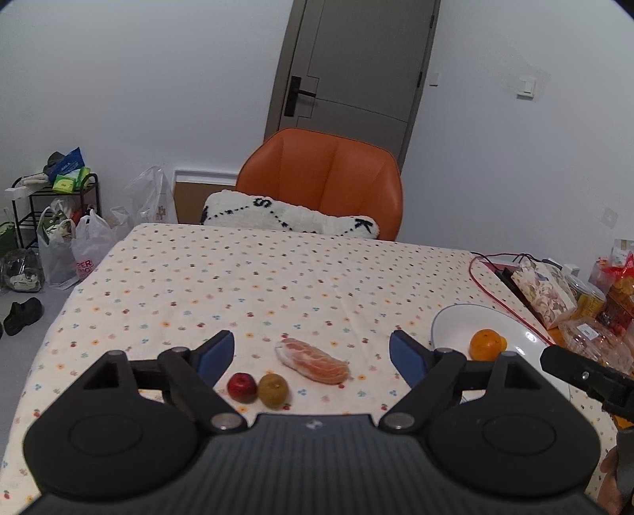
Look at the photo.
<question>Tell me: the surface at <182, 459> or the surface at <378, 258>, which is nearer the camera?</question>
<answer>The surface at <182, 459>.</answer>
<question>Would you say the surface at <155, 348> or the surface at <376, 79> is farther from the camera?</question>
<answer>The surface at <376, 79>.</answer>
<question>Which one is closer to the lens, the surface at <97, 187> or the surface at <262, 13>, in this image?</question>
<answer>The surface at <262, 13>.</answer>
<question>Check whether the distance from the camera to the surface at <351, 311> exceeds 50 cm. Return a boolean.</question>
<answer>False</answer>
